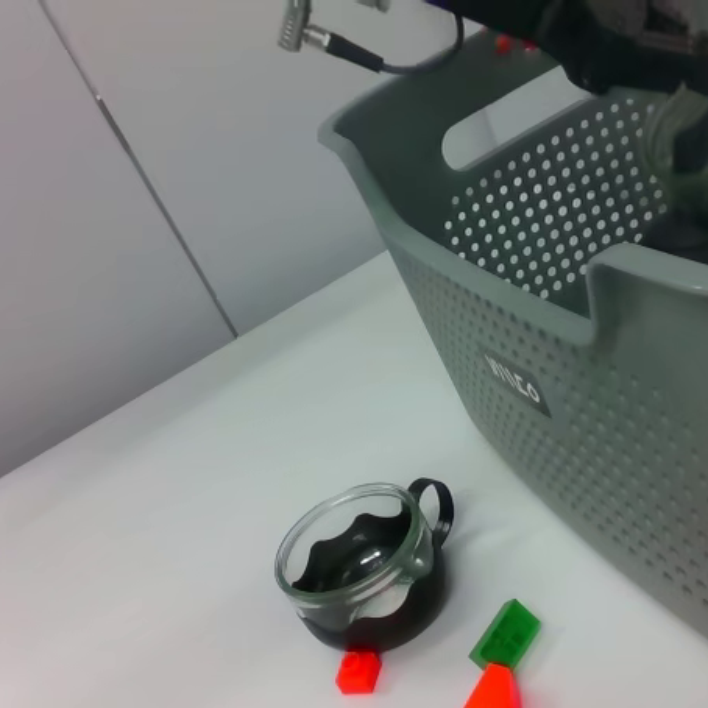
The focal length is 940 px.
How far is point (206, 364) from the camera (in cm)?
78.6
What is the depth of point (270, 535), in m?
0.552
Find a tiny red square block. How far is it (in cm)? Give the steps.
Location: (359, 669)
Opposite edges: (358, 651), (358, 693)
Apparent size = 693 − 651 = 42 px
Actual size ≈ 1.9 cm
Distance = focal length × actual size ÷ apparent size = 940 × 1.9 ÷ 42 = 42.5 cm
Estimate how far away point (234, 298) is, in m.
0.876
